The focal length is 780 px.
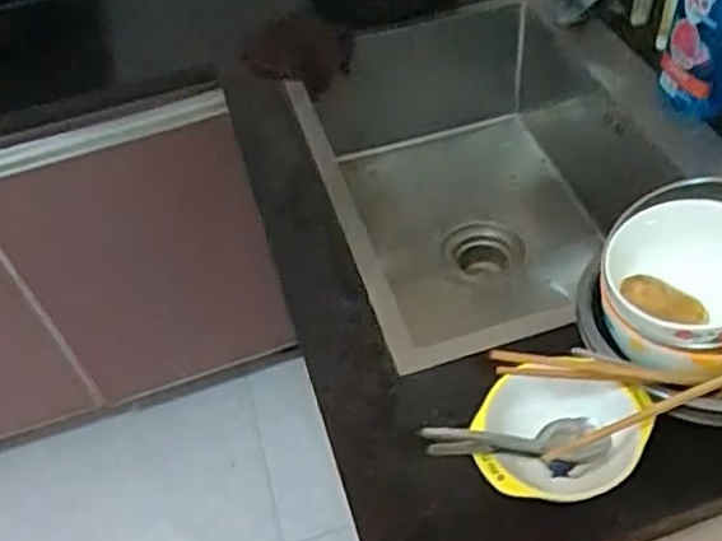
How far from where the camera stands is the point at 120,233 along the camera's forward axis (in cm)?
131.1

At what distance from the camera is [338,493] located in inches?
56.83

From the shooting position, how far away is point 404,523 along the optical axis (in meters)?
0.606

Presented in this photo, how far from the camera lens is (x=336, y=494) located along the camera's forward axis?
1445 mm

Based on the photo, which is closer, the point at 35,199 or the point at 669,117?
the point at 669,117

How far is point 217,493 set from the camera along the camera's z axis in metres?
1.528

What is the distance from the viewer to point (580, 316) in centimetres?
67.1

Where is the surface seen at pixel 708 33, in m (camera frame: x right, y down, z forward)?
(0.369, -0.251, 0.810)

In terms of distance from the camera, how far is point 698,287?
0.646m

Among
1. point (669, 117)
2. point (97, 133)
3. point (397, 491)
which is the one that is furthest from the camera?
point (97, 133)

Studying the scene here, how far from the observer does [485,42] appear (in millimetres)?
1138

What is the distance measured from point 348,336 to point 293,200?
21.0 centimetres

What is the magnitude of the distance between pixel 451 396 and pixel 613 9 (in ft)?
2.038

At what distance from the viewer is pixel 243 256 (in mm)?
1320

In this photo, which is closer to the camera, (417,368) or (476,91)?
(417,368)

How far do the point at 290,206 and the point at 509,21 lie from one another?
1.540 feet

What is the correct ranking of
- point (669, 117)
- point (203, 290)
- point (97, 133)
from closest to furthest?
point (669, 117) < point (97, 133) < point (203, 290)

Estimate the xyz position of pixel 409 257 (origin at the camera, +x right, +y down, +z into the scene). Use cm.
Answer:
(6.9, -1.8, 109.4)

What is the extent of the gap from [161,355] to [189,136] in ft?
1.623

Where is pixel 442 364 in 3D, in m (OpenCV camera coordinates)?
(0.072, 0.084, 0.685)

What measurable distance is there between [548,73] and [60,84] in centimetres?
70.1

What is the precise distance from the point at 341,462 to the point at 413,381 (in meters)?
0.093

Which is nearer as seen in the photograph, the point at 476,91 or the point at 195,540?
the point at 476,91
